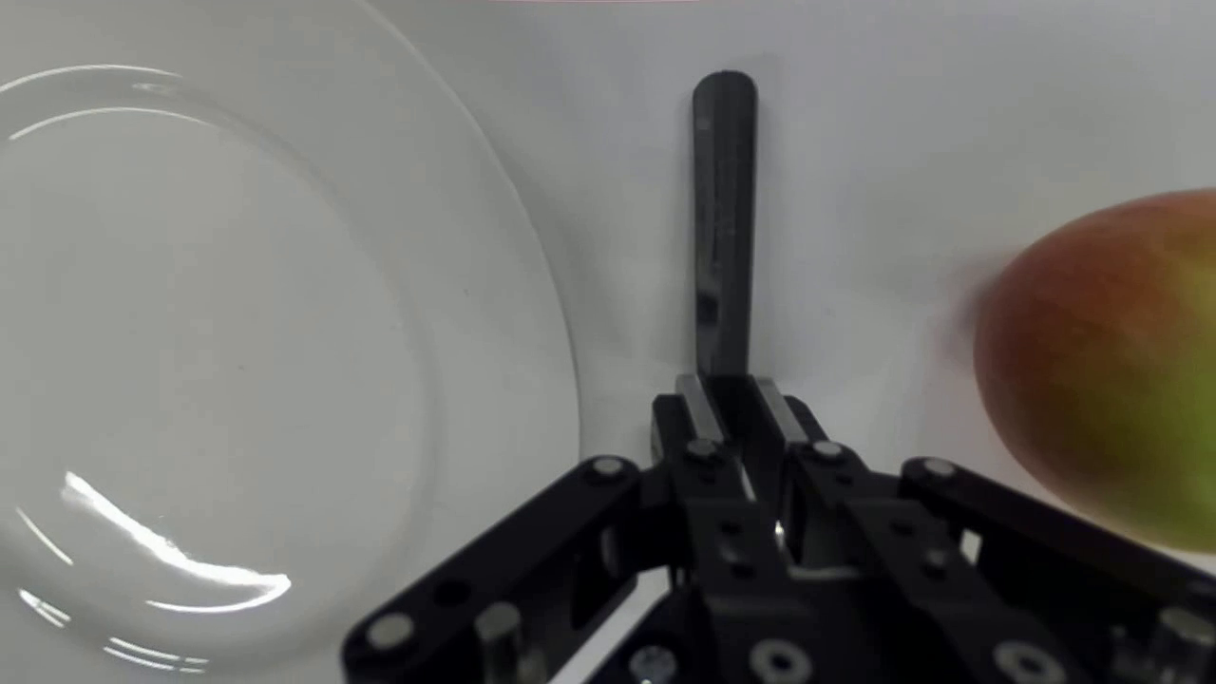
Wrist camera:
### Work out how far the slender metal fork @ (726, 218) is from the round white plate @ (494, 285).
around 0.062 meters

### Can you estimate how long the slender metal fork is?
around 0.075 meters

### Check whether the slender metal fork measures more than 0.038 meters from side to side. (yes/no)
no

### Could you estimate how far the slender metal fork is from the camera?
around 0.159 meters

